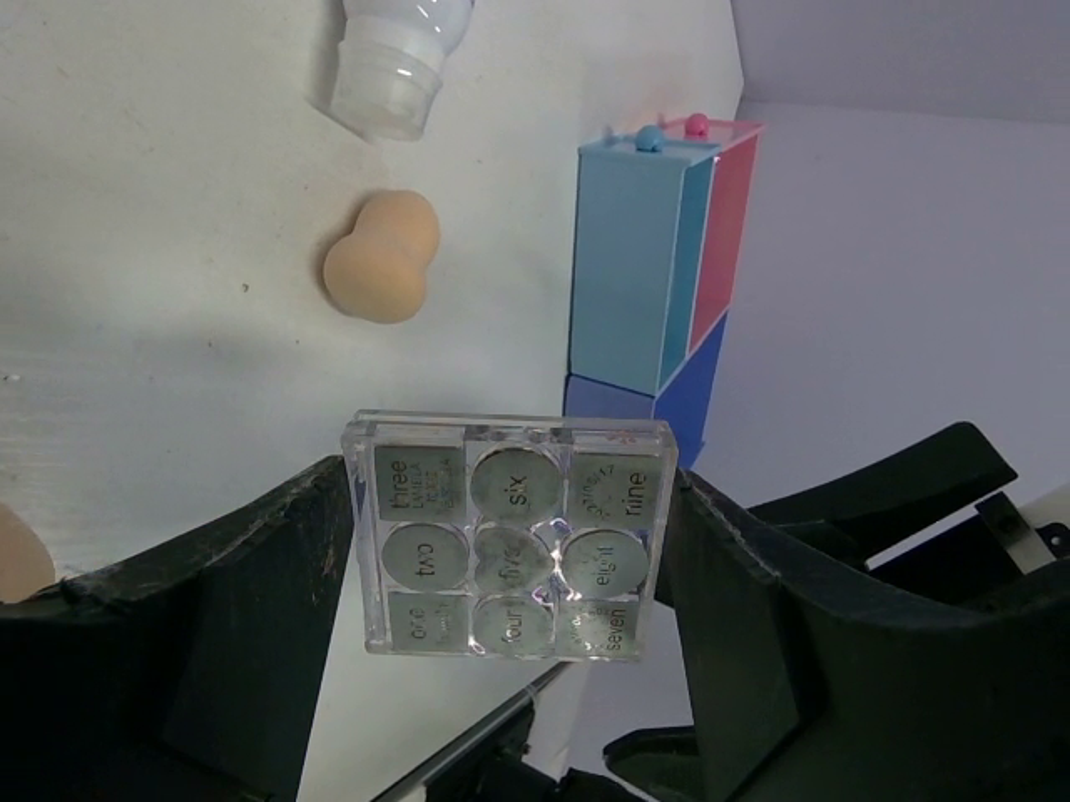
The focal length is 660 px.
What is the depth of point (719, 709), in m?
0.103
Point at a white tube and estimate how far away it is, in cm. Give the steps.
Pixel: (393, 69)
Edges: (338, 58), (442, 73)
Size in the image = √((442 - 338)² + (73 - 58)²) = 105 px
Real size ≈ 3.4 cm
Distance = focal length · real size / size in the image = 660 · 3.4 / 105 = 21.4 cm
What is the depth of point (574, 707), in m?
0.806
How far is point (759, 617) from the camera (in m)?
0.085
